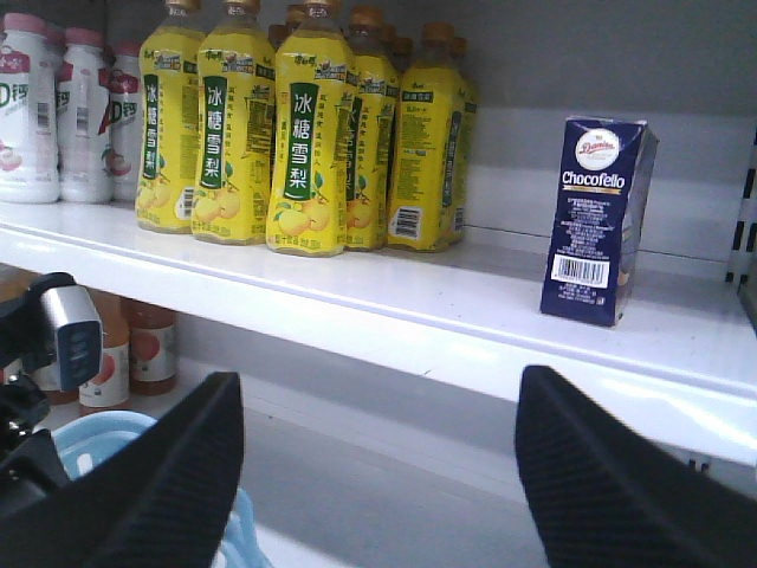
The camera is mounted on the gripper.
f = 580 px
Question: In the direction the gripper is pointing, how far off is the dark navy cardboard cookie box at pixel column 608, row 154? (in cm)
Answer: Around 21.8 centimetres

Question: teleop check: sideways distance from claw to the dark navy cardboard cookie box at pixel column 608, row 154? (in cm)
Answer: Right 12.6 centimetres

